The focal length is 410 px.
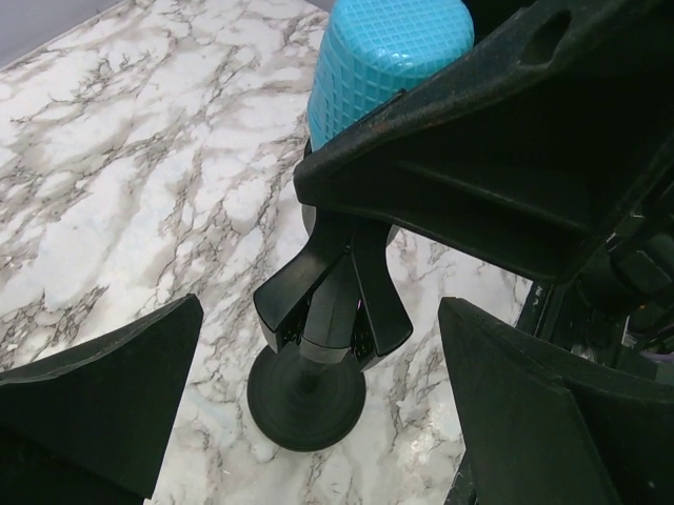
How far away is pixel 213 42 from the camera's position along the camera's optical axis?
60.5 centimetres

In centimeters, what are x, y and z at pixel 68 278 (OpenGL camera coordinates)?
(-26.9, -2.1, -40.5)

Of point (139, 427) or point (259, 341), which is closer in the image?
point (139, 427)

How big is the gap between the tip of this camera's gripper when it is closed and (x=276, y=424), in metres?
0.250

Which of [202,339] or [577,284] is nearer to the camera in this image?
[202,339]

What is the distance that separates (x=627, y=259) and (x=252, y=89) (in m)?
0.492

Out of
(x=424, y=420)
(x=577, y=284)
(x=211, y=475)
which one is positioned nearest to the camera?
(x=211, y=475)

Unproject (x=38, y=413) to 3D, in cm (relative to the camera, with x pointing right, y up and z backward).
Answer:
(-5.2, -2.7, -7.1)

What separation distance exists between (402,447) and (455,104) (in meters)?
0.358

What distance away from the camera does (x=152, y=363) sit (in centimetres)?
11.2

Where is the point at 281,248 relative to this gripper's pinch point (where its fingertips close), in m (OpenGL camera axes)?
(-0.058, 0.028, -0.306)

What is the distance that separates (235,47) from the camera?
607 mm

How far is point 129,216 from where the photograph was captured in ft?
1.469

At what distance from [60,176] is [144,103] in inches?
5.60

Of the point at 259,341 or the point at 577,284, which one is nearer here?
the point at 259,341

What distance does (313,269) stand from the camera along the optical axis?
134 millimetres

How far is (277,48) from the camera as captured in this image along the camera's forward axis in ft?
2.030

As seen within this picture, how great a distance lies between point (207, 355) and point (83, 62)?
449 millimetres

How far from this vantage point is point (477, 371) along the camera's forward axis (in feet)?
0.358

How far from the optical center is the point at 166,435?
12.2cm

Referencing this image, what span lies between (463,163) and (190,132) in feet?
1.608

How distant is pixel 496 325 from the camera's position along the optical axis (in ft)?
0.365

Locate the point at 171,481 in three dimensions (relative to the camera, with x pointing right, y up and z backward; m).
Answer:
(-0.139, -0.185, -0.336)

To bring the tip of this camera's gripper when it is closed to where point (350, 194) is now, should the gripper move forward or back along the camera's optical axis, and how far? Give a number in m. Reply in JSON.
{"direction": "back", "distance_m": 0.035}

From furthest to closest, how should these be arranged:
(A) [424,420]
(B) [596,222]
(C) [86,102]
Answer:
(C) [86,102] > (A) [424,420] > (B) [596,222]

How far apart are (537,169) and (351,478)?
0.337 metres

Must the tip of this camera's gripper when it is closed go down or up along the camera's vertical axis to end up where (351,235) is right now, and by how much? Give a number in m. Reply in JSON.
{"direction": "up", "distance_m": 0.026}
